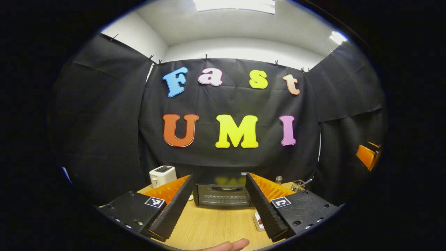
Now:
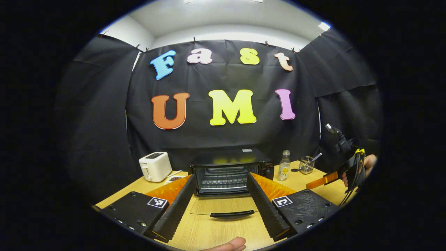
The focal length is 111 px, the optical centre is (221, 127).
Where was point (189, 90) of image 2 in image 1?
[198, 113]
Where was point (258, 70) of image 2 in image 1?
[265, 95]
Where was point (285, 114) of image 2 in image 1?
[286, 141]
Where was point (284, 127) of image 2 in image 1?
[284, 152]
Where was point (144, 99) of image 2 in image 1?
[156, 115]
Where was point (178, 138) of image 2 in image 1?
[186, 155]
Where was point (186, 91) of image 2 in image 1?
[195, 113]
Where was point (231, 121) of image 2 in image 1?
[235, 145]
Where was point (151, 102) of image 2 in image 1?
[162, 119]
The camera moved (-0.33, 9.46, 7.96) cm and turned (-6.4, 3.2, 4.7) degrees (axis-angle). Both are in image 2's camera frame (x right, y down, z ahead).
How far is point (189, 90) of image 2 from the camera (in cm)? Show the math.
In image 1: (198, 113)
Lens distortion: too large to triangulate
Depth ≈ 75.7 cm
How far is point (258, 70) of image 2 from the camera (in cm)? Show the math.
In image 1: (265, 95)
Lens distortion: too large to triangulate
Depth ≈ 79.8 cm
